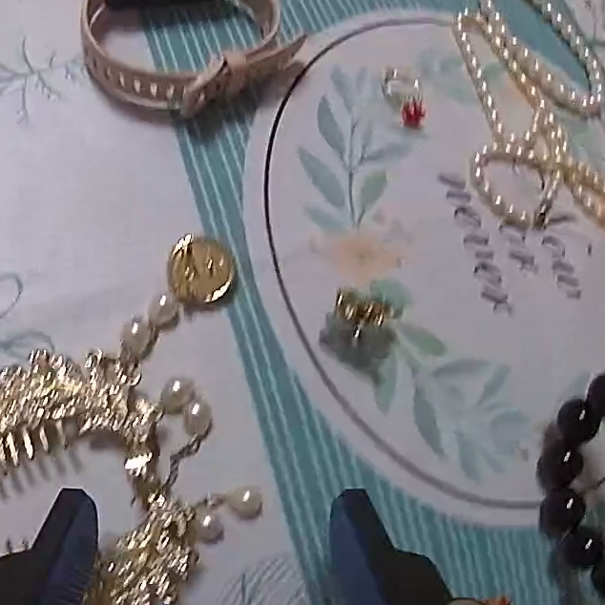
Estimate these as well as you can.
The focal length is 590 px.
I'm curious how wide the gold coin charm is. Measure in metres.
approx. 0.019 m
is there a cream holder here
no
